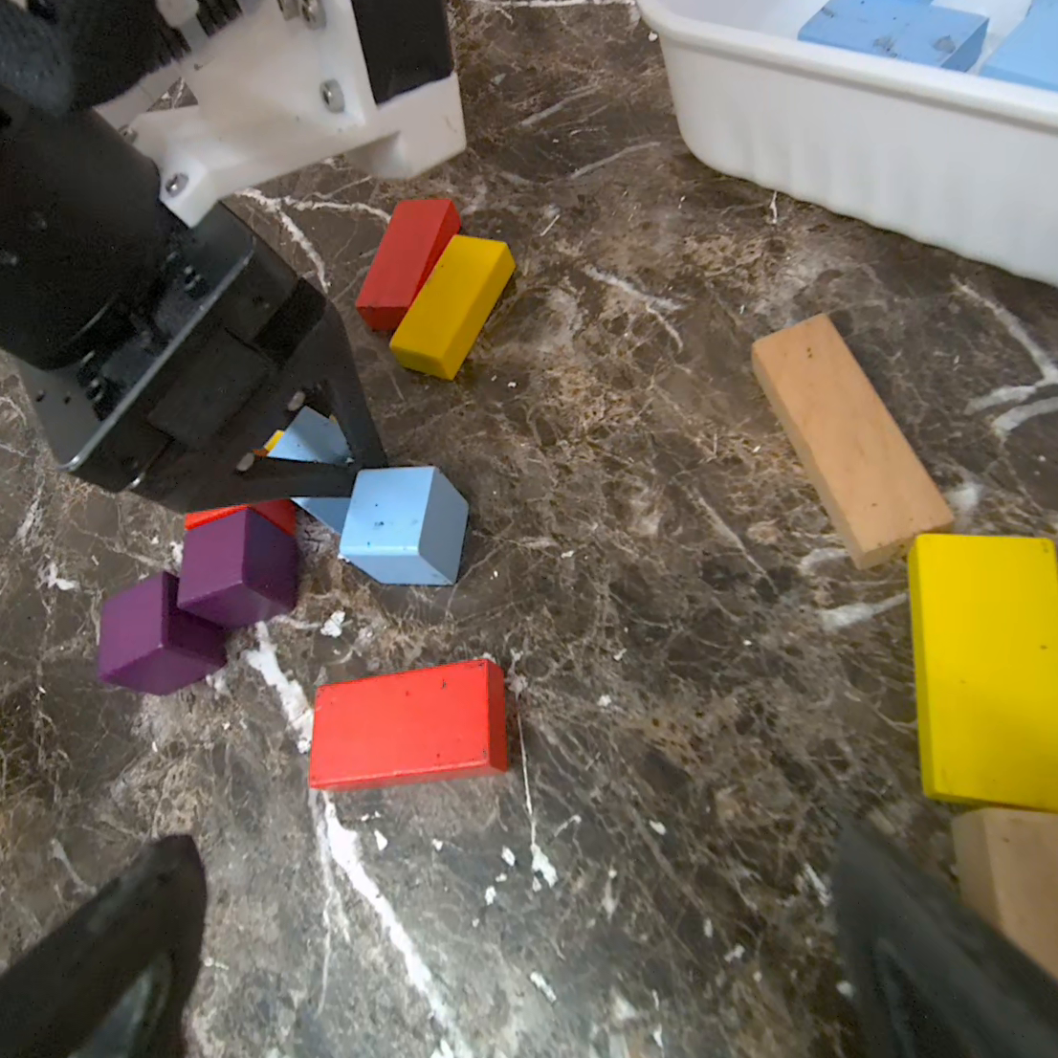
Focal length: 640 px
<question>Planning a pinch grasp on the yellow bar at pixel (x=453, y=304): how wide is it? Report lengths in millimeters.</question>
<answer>32mm.</answer>
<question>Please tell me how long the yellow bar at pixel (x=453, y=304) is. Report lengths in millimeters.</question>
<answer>62mm.</answer>
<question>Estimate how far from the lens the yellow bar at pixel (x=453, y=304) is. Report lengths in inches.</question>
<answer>10.5in.</answer>
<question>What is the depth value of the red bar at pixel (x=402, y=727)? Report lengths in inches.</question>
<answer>7.6in.</answer>
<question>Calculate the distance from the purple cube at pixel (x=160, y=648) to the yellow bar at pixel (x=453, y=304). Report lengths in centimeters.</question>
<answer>16.3cm.</answer>
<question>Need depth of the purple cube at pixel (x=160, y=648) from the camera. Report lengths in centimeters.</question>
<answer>22.1cm.</answer>
